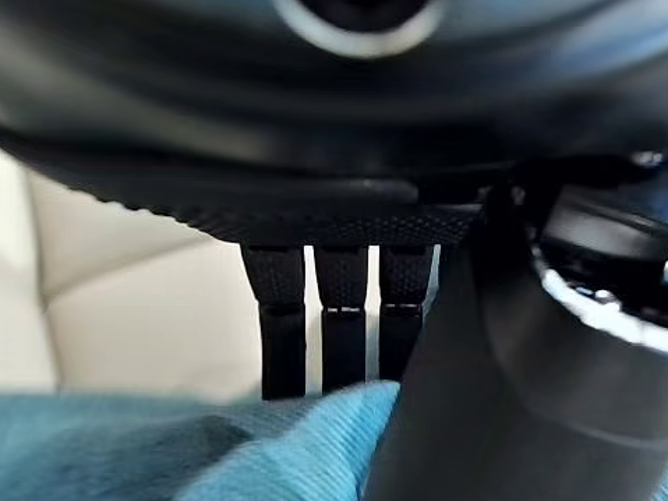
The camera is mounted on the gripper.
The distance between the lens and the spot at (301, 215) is 74 millimeters.
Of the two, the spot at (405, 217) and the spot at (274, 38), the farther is the spot at (405, 217).
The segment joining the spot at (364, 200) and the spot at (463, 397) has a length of 34 millimeters.
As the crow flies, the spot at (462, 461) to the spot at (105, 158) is 68 millimeters.
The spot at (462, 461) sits 57 millimeters from the camera.
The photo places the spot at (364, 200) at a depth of 68 millimeters.
